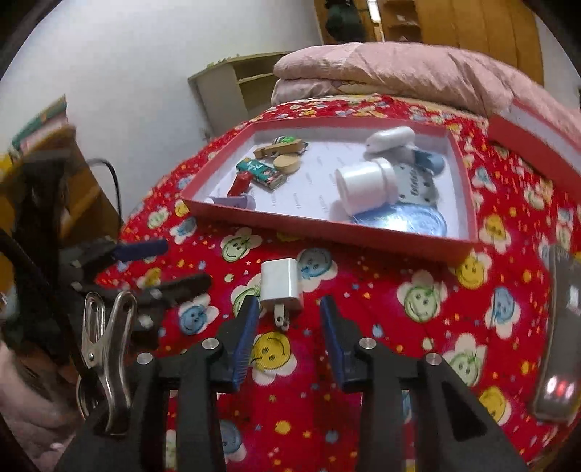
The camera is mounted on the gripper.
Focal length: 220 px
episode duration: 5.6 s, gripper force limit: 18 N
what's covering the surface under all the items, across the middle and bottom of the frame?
It's a red fabric with a floral print.
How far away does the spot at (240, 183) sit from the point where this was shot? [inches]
9.3 inches
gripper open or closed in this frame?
The gripper is open, with a gap between its fingers.
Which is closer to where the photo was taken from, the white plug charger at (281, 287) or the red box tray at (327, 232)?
The white plug charger
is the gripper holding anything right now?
No, there's nothing held between the two black fingers.
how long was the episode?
5.6 s
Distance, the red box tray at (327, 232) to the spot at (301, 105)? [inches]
19.8 inches
